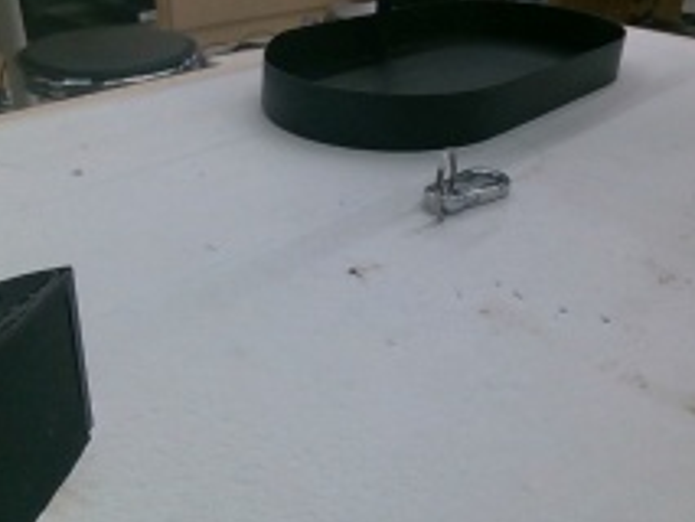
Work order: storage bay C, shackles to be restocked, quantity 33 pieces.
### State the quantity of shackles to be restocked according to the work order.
The work order calls for 33 pieces.

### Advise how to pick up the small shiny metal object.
Grip it gently but firmly across its narrow sides, since its smooth metal could slip.

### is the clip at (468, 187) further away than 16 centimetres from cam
yep

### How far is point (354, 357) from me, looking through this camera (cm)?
22.1 centimetres

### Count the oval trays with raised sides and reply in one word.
One

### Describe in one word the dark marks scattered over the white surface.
Specks

